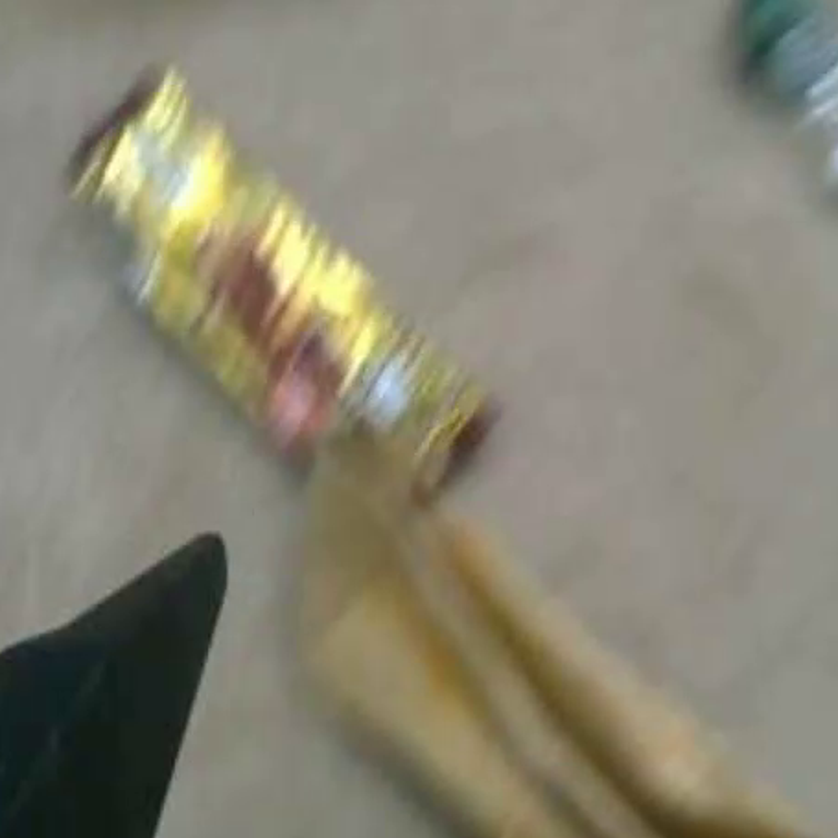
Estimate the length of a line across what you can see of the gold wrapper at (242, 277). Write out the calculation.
Actual size ≈ 20.3 cm
Endpoints: (96, 124), (439, 483)
Apparent size = √((439 − 96)² + (483 − 124)²) = 497 px
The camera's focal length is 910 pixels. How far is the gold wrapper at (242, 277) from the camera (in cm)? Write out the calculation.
Distance = focal length × actual size ÷ apparent size = 910 × 20.3 ÷ 497 = 37.2 cm
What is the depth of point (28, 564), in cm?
30.8
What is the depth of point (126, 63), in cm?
47.5
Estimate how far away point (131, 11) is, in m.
0.504
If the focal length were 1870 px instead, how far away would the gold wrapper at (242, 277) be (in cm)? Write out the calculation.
Distance = focal length × actual size ÷ apparent size = 1870 × 20.3 ÷ 497 = 76.4 cm
